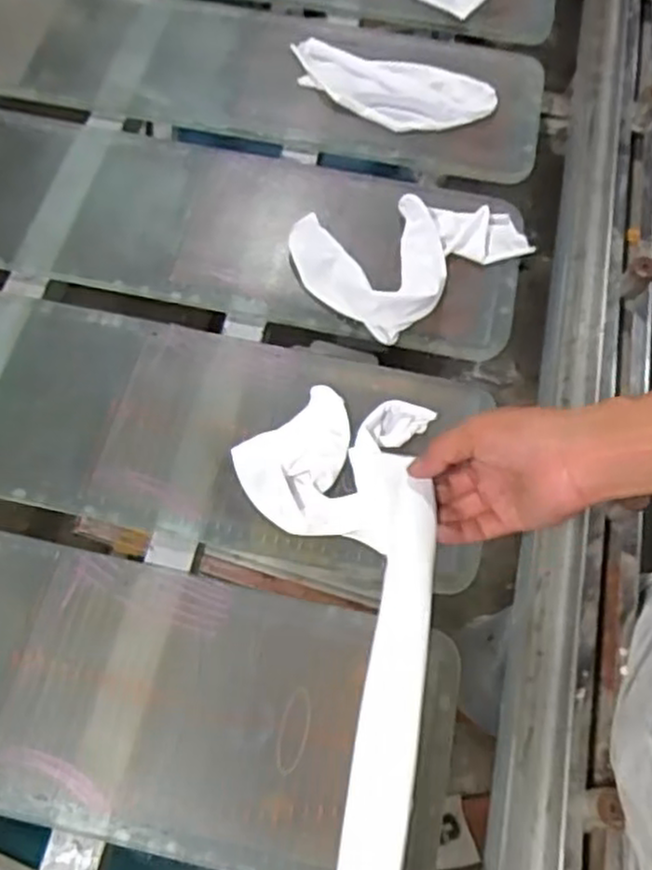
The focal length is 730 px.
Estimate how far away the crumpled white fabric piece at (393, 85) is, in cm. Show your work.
Endpoints: (291, 52), (497, 100)
Real size ~ 23.8 cm
Apparent size = sqrt((497 - 291)**2 + (100 - 52)**2) = 212 px
Distance = focal length * real size / apparent size = 730 * 23.8 / 212 = 82.0 cm
